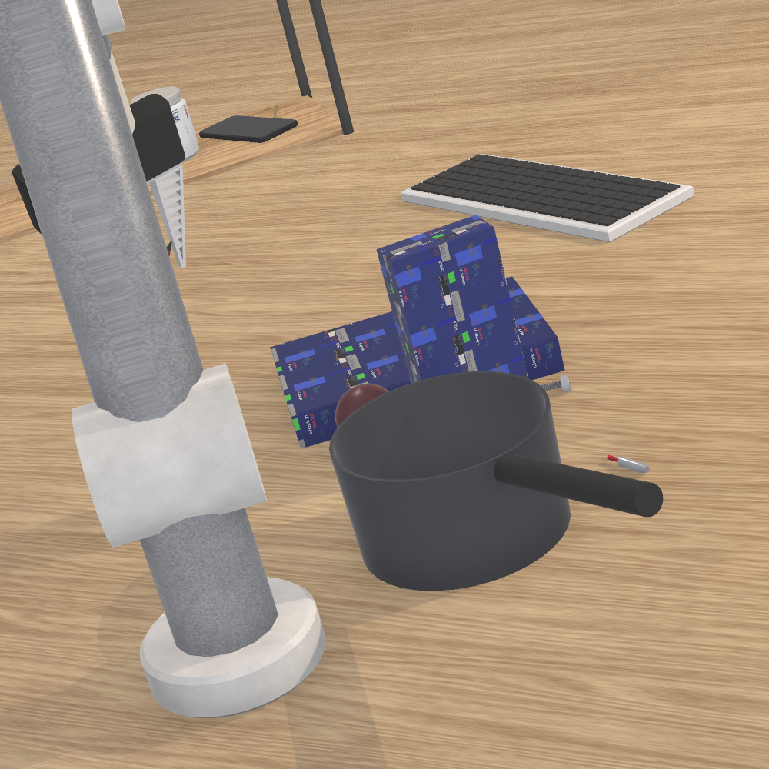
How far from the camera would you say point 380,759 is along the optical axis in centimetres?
108.9

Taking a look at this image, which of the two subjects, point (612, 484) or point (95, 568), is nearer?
point (612, 484)

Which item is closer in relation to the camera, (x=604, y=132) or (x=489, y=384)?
(x=489, y=384)

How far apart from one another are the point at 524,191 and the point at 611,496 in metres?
0.91

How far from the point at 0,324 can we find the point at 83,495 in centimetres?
53.2

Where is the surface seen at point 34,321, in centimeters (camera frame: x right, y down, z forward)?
(-40.9, -7.4, 199.5)

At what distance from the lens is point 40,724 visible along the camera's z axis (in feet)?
4.00

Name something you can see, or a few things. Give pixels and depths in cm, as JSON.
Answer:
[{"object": "plug", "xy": [630, 464], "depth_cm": 134.1}, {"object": "keyboard", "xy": [549, 196], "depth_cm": 191.3}]

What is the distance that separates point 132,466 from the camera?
1.10 m

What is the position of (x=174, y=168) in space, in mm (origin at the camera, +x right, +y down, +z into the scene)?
(-176, -181, 1430)

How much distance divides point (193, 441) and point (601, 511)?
0.35 m

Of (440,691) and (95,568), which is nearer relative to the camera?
(440,691)

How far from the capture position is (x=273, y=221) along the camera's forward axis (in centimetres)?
211.4

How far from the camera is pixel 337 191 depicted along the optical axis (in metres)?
2.16

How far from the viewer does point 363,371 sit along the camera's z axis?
1.56 meters

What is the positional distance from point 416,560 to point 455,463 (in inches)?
6.26

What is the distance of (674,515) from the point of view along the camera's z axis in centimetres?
126.9

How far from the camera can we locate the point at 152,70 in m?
3.04
